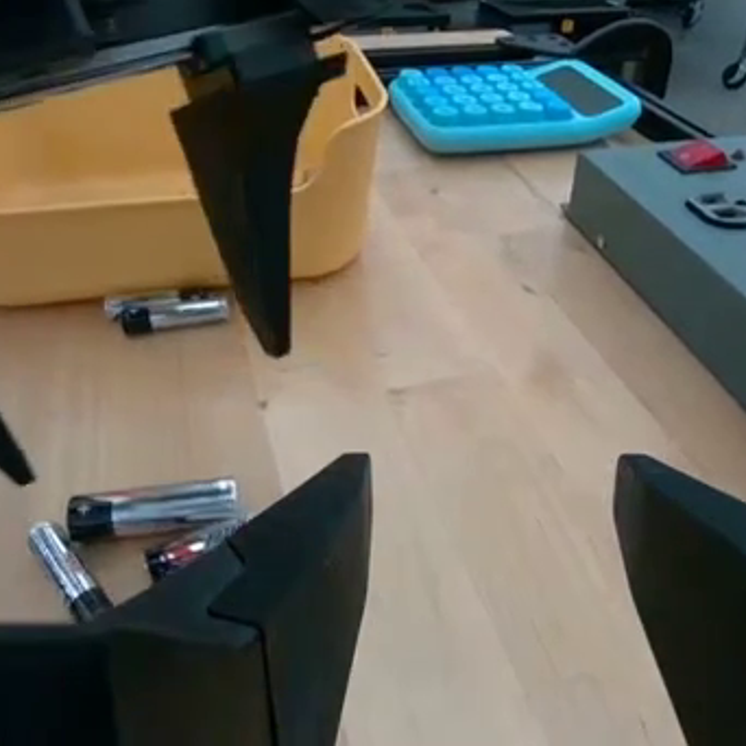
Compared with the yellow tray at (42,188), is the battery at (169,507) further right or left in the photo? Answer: Right
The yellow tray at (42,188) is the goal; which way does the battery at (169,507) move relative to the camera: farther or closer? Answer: Farther
